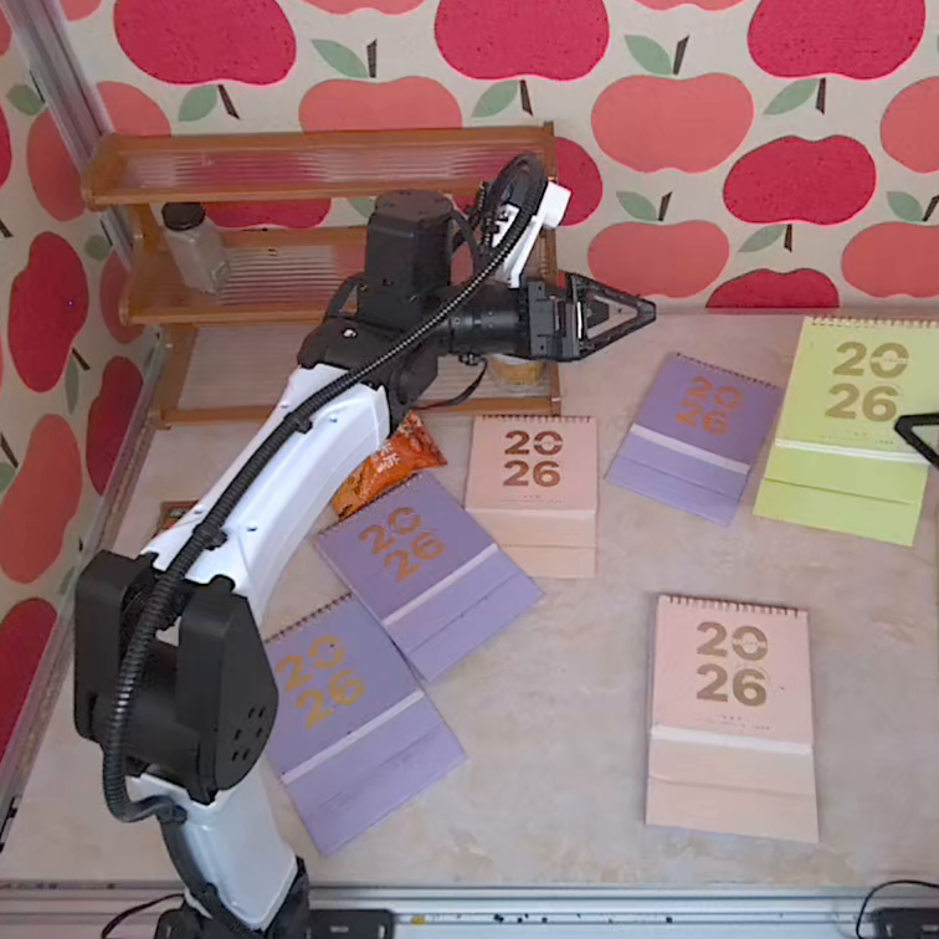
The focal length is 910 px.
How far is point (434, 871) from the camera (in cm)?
80.3
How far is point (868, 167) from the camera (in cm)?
109.9
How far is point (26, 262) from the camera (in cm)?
94.6
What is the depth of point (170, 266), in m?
1.04
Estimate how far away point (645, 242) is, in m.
1.19
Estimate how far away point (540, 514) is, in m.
1.02
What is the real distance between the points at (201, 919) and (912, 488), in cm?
65.7
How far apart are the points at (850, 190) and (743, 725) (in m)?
0.66
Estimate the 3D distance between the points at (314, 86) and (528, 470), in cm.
49.6
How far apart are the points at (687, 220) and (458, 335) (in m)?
0.55
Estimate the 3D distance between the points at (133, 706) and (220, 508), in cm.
11.6
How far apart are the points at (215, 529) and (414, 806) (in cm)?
45.6
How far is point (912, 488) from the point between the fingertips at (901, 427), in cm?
6.0
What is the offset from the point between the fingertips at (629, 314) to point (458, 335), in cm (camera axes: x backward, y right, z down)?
6.6, -13.5, 2.2
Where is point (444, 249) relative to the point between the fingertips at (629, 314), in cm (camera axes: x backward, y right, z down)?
9.8, -14.3, -3.9
